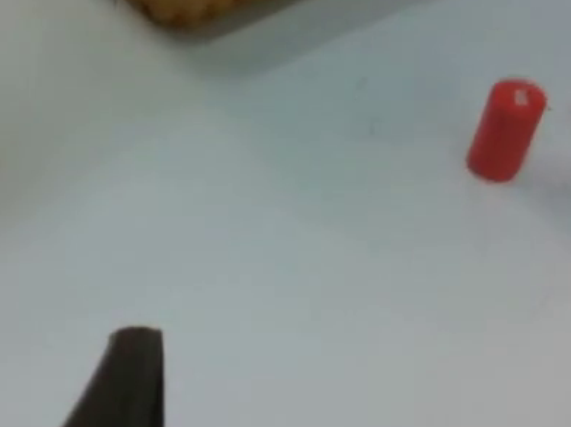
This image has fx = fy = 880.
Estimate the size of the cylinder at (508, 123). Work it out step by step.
True span: about 6.2 cm
Endpoints: (486, 179), (525, 81)
Apparent span = sqrt((525 - 486)^2 + (179 - 81)^2) = 105 px
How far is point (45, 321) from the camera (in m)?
0.449
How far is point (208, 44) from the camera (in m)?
0.591
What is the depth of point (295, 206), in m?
0.497
